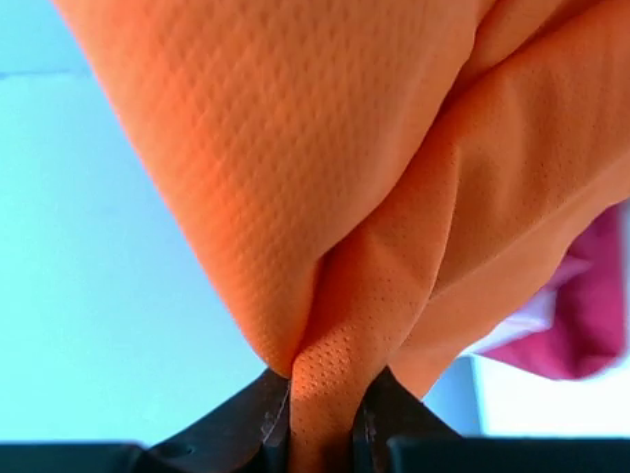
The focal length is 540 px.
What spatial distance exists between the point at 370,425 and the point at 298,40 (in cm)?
5.6

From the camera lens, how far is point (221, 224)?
0.082 m

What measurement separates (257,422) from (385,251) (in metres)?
0.039

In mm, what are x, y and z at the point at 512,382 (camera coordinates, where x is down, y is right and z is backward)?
(114, 154, -405)

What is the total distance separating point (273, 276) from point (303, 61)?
34 mm

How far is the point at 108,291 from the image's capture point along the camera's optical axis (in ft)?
1.418

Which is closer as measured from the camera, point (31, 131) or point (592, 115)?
point (592, 115)

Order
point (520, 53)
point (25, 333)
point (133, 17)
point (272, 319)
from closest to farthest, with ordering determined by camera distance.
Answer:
1. point (133, 17)
2. point (272, 319)
3. point (520, 53)
4. point (25, 333)

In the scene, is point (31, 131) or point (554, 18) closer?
point (554, 18)

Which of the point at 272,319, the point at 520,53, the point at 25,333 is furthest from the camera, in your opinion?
the point at 25,333

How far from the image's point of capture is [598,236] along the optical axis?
0.288 m

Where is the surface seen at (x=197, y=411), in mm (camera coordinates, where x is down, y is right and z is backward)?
(142, -95, -436)

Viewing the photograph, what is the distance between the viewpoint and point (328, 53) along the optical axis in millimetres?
73

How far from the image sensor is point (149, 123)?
0.246ft

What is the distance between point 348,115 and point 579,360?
0.288 meters

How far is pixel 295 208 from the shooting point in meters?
0.083

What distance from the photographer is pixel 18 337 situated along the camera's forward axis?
16.37 inches

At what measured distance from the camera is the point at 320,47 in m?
0.073

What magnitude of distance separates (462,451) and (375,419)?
0.172 ft

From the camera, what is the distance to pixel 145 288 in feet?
1.435

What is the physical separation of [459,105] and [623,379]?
0.262m

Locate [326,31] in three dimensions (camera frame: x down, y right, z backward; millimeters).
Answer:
(-26, 2, -72)

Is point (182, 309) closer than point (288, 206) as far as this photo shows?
No
